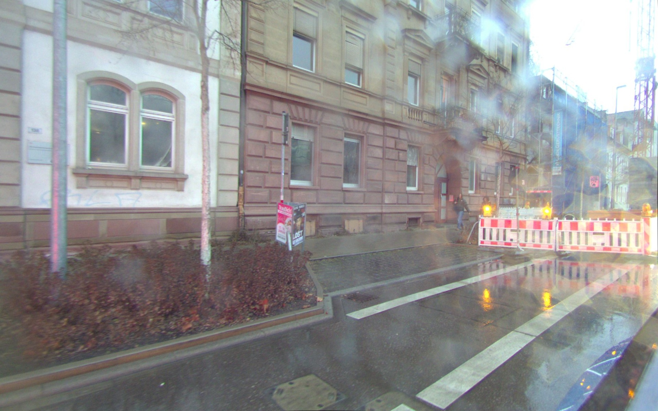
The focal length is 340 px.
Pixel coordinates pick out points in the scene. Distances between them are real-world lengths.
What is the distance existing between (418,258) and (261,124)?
570cm

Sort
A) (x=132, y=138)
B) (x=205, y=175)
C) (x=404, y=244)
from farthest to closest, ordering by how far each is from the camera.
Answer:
(x=404, y=244), (x=205, y=175), (x=132, y=138)

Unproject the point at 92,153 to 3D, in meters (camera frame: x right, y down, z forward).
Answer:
(-5.20, -1.02, 7.63)

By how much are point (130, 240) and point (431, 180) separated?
40.1ft

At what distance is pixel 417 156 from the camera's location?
1519 cm

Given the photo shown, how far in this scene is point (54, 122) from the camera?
704 cm

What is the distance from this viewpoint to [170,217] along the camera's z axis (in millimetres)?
8465

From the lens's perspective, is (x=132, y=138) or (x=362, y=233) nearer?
(x=132, y=138)

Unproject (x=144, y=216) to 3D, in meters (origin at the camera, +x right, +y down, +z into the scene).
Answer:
(-4.28, 0.34, 8.09)

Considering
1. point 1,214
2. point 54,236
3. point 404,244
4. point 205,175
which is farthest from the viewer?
point 404,244

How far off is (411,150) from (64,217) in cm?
1231

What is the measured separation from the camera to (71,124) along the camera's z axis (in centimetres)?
722

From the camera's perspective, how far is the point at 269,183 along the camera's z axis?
1014 centimetres

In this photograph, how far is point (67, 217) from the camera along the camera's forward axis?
7162mm

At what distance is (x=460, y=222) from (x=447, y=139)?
12.2 ft

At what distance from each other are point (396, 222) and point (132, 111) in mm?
9989

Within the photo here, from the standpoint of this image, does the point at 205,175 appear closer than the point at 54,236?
No

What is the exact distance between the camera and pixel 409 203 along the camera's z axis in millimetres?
14520

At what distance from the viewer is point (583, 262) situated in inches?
395

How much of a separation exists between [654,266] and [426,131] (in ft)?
28.8

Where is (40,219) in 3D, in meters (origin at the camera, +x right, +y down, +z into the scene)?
(-5.69, 0.34, 6.81)

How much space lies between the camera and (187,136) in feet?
28.7

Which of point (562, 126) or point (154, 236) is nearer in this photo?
point (154, 236)
